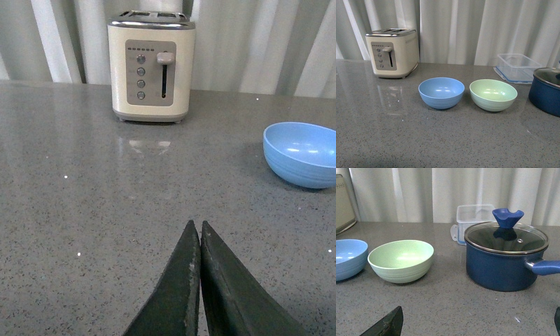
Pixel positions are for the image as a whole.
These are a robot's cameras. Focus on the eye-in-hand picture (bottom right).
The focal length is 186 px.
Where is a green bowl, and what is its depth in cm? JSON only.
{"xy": [401, 260], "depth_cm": 43.6}
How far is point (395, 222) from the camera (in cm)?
75.8
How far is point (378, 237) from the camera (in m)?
0.618
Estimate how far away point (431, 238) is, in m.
0.603
